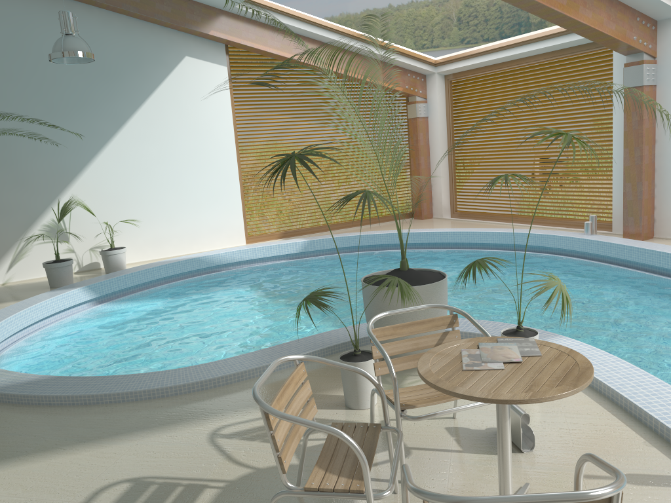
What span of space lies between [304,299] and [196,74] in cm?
757

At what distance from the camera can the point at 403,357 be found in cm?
321

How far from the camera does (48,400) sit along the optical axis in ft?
13.7

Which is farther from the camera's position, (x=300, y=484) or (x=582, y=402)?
(x=582, y=402)

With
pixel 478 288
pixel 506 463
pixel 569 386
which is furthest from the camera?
pixel 478 288

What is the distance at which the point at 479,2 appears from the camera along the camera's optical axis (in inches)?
649

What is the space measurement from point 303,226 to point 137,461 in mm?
15443

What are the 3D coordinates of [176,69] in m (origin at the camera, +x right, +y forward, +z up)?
(-2.73, 9.98, 3.12)

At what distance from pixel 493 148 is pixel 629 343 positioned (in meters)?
7.12

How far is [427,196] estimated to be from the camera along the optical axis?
12683 millimetres

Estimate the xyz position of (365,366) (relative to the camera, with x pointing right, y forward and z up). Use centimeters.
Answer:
(19, 366, -72)

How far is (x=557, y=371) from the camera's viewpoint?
2296 millimetres

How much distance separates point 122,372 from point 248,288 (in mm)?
3242

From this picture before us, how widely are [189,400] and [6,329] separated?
141 inches

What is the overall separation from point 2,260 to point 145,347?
4.25 m

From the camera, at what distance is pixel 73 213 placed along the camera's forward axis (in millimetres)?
9392

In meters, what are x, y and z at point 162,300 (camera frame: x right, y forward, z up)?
(-2.45, 8.22, -0.70)

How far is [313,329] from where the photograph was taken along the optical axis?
636 cm

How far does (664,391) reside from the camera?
3457mm

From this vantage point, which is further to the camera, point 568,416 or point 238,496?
point 568,416

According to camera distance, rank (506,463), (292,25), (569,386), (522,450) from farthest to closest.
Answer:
(292,25)
(522,450)
(506,463)
(569,386)

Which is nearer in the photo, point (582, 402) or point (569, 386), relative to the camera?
point (569, 386)

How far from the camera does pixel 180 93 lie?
10.1m
